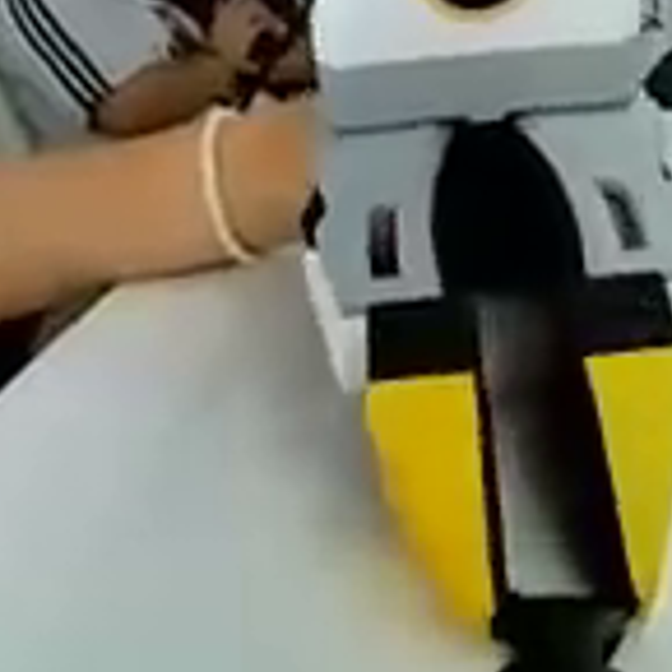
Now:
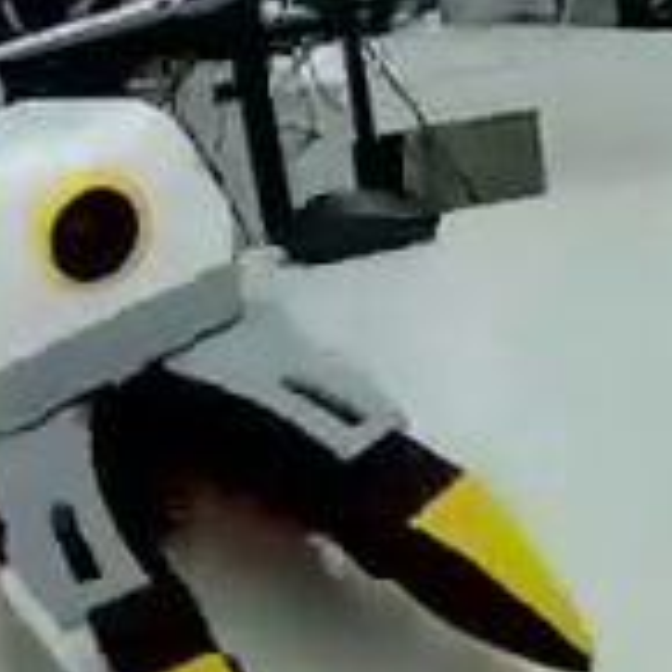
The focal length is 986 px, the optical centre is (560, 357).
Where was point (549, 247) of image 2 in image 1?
out of view
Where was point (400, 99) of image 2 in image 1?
out of view
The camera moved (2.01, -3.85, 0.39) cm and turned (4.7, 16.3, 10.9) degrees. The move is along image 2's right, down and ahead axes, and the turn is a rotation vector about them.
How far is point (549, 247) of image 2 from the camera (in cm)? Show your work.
Match in image 1: out of view, so can't triangulate
Estimated depth ≈ 56.5 cm
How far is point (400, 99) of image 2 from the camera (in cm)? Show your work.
Match in image 1: out of view, so can't triangulate
Estimated depth ≈ 203.4 cm
